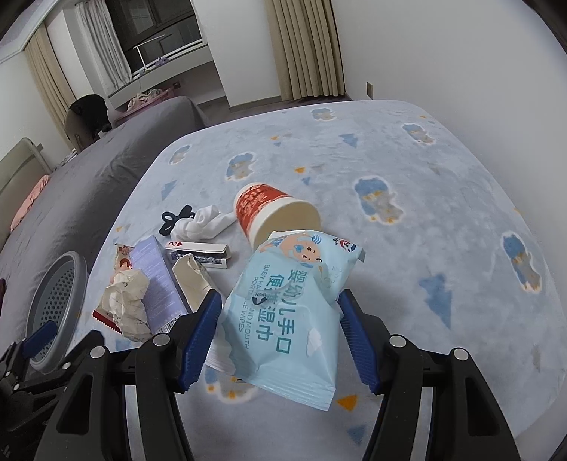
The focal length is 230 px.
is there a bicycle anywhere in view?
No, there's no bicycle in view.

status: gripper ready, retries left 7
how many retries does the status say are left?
The status says 7 retries are left.

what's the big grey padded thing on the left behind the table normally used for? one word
Sitting

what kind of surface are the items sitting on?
They're on a pale table or board top with a blue and orange pattern.

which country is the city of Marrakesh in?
Marrakesh is in Morocco.

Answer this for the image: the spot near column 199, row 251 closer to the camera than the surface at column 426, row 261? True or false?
false

